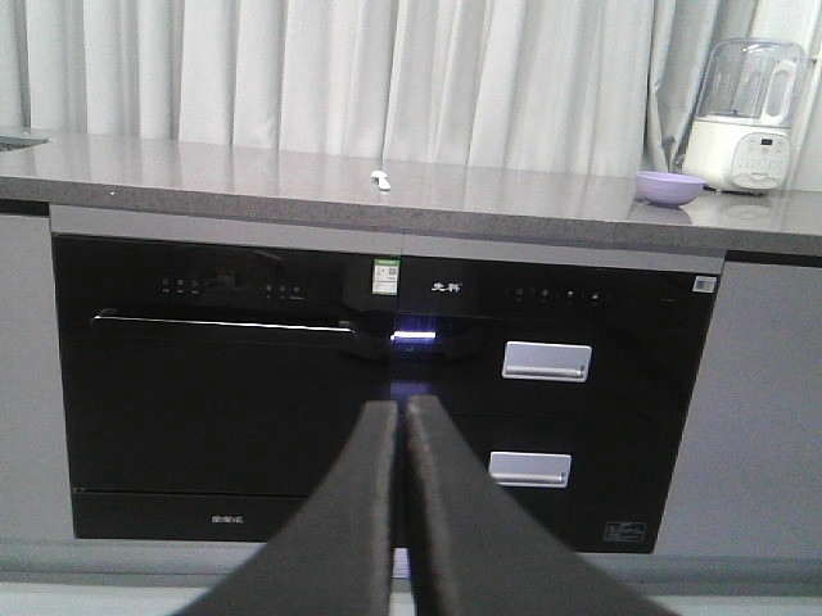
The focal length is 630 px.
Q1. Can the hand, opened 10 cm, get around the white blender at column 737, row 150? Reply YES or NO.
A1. NO

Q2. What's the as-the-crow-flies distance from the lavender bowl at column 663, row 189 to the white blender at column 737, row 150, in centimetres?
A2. Roughly 40 cm in a straight line.

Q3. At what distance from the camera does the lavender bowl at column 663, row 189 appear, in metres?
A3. Roughly 1.25 m from the viewpoint.

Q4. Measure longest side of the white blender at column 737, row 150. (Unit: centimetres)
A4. Probably 37 cm.

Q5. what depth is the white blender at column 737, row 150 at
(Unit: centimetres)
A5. It's roughly 150 cm from the lens.

